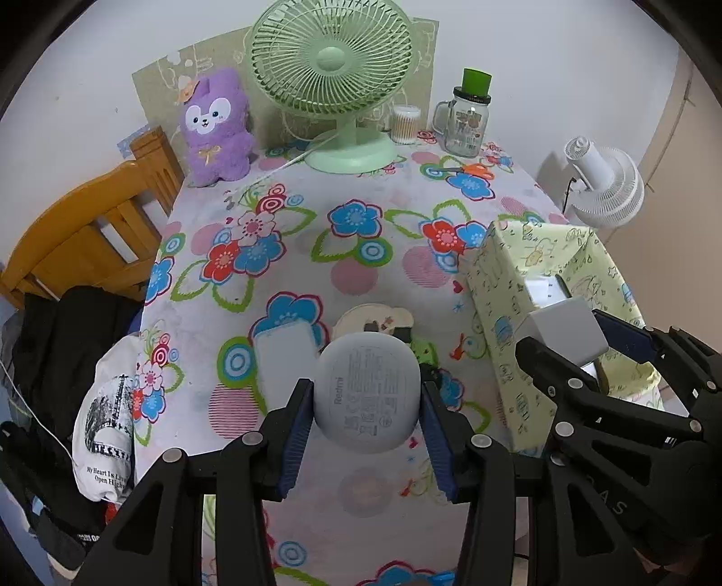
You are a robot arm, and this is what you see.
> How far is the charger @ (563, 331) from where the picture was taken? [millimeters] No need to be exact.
Along the camera's viewing axis, the charger @ (563, 331) is 118mm out.
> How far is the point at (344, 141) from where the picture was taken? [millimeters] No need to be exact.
Along the camera's viewing axis, the point at (344, 141) is 432mm out.
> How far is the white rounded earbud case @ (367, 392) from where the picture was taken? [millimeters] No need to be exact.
Along the camera's viewing axis, the white rounded earbud case @ (367, 392) is 108mm out.
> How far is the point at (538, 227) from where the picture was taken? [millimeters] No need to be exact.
Along the camera's viewing axis, the point at (538, 227) is 237mm out.
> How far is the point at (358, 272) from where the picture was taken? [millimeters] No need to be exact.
Along the camera's viewing axis, the point at (358, 272) is 326mm out.
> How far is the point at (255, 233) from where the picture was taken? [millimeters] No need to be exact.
Along the camera's viewing axis, the point at (255, 233) is 363mm out.
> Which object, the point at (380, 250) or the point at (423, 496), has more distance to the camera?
Of the point at (380, 250) and the point at (423, 496), the one with the larger depth is the point at (380, 250).
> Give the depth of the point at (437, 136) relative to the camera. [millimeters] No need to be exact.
The distance from the camera to the point at (437, 136) is 520mm.
